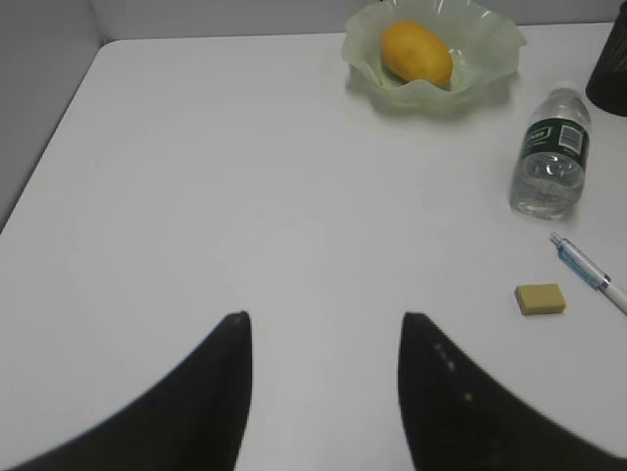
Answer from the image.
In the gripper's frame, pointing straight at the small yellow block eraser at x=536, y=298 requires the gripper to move down.
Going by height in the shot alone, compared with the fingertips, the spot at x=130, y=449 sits lower.
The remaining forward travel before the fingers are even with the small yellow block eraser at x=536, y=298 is 23.6 centimeters.
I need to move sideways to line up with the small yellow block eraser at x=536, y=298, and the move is 17.1 centimeters to the right.
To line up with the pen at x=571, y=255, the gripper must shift right.
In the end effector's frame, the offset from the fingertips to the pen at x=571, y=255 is 21.5 centimeters to the right, 10.1 centimeters down and 27.7 centimeters forward.
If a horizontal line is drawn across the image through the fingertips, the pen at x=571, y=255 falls above it.
